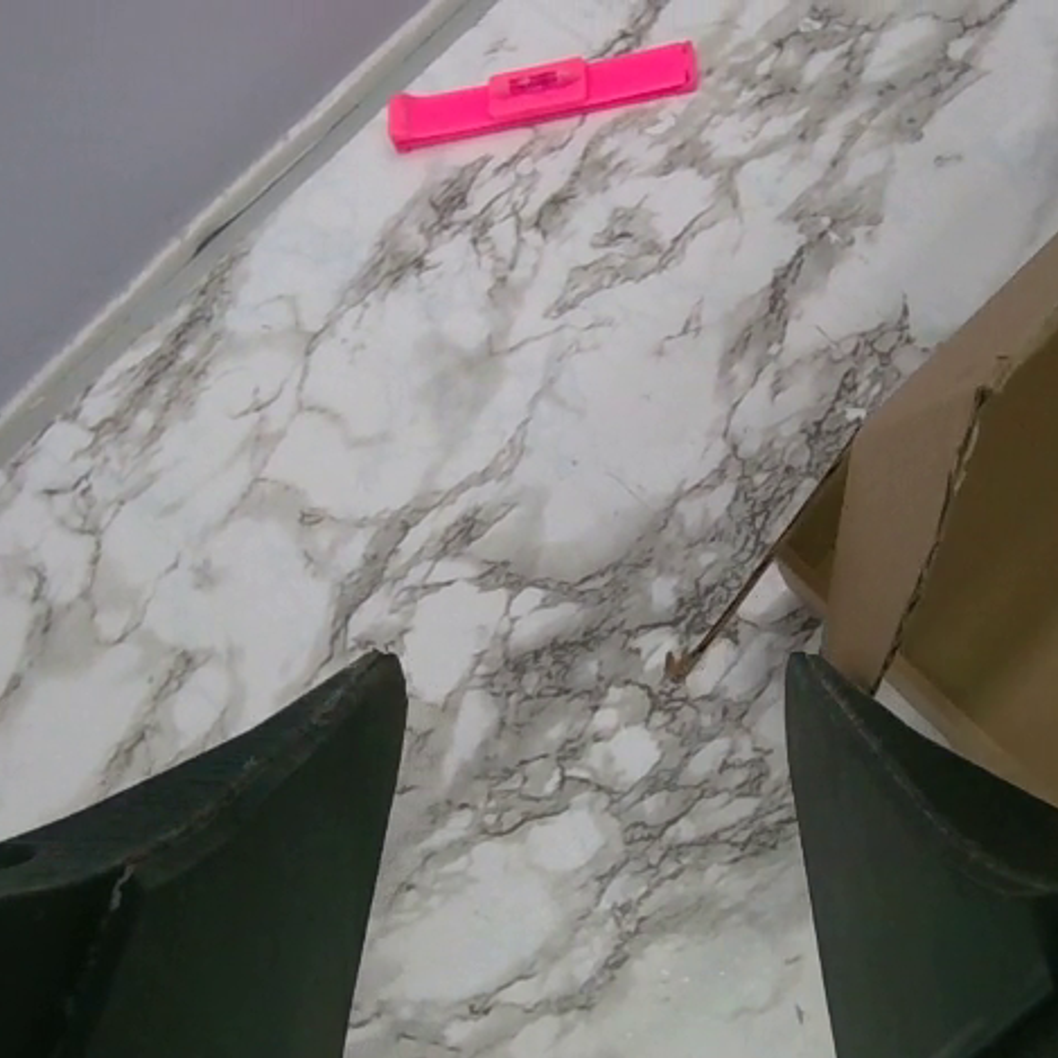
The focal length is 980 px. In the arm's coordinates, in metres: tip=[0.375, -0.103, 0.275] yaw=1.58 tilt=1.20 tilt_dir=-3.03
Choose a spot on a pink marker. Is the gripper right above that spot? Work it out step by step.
Pink marker: pixel (542, 95)
Spot straight below the gripper: (771, 795)
Gap right in the image ≈ -0.095 m
Gap up in the image ≈ 0.337 m
Image right, in the arm's axes = (cos(yaw), sin(yaw)) = (cos(1.58), sin(1.58)) = (-0.009, 1.000)
Image up, in the arm's axes = (-sin(yaw), cos(yaw)) = (-1.000, -0.009)
Move = gap right · image right + gap up · image up = -0.095 · (-0.009, 1.000) + 0.337 · (-1.000, -0.009) = (-0.336, -0.098) m
Goal = tip + move = (0.375, -0.103) + (-0.336, -0.098) = (0.039, -0.201) m
Distance to move = √((-0.336)² + (-0.098)²) = 0.350 m
Lined up (within 0.02 m)? 0.350 ≥ 0.02, so no
